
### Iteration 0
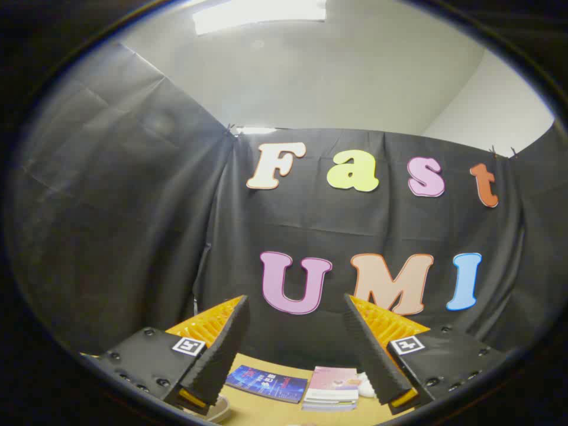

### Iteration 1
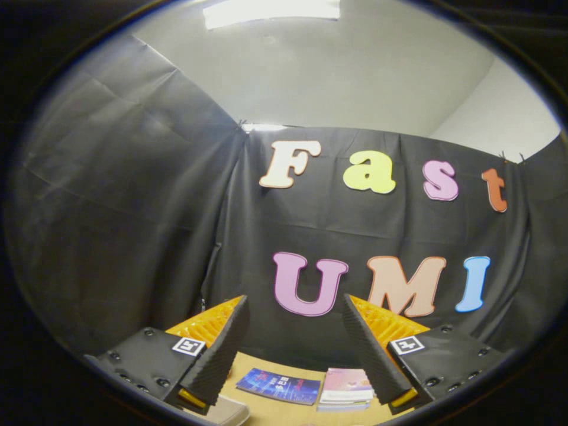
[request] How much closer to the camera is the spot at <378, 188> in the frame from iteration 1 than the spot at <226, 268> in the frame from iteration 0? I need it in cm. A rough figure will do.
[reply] 14 cm
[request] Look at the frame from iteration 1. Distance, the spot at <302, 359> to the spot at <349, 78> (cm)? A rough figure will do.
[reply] 249 cm
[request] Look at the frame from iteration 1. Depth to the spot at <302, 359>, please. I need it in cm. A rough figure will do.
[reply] 67 cm
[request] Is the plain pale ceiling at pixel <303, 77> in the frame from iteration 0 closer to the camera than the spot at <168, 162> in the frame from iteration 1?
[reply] no
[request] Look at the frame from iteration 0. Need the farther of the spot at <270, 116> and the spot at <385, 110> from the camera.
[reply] the spot at <270, 116>
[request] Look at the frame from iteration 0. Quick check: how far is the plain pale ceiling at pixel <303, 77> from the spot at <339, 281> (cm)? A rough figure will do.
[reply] 203 cm
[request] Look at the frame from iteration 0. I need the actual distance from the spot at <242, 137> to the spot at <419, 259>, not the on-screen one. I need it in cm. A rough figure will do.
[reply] 122 cm
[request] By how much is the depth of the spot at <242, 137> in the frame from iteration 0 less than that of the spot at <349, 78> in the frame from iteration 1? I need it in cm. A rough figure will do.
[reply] 24 cm
